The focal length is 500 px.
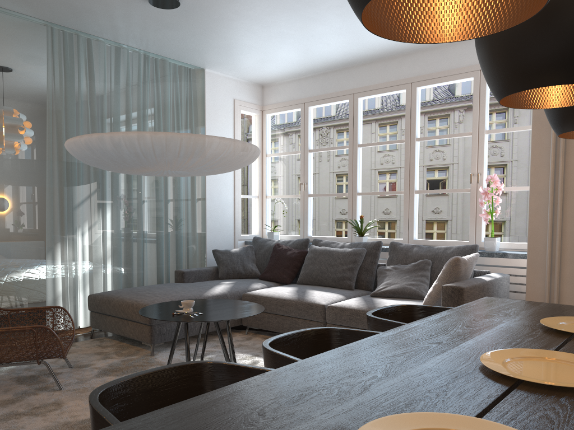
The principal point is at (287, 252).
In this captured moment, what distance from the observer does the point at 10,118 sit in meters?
4.09

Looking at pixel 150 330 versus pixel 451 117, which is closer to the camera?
pixel 150 330

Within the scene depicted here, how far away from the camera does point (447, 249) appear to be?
426cm

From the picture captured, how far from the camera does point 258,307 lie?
3.45 meters

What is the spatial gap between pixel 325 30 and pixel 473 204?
211cm

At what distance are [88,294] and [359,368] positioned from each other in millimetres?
3902

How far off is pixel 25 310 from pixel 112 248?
54.5 inches

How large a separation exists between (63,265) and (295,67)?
3.24 meters

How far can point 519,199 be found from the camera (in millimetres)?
53881

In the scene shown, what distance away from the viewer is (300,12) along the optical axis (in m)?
4.07

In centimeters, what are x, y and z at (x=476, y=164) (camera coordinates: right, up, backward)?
(178, 82, -465)

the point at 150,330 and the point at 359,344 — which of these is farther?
the point at 150,330

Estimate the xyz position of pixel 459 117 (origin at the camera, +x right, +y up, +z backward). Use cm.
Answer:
(2012, 1572, -5766)

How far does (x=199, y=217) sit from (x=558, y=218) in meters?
3.66

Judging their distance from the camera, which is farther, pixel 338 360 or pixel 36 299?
pixel 36 299

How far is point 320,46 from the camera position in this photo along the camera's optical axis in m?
4.89

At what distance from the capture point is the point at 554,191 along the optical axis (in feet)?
11.1

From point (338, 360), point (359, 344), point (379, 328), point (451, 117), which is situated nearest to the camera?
point (338, 360)

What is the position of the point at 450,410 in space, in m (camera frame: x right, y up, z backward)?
(0.36, -0.34, -1.07)

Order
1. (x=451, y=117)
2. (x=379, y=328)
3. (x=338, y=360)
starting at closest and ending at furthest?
(x=338, y=360) → (x=379, y=328) → (x=451, y=117)

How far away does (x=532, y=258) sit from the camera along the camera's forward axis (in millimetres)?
3496

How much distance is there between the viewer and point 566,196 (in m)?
3.34

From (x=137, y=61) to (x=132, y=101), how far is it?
1.33 feet
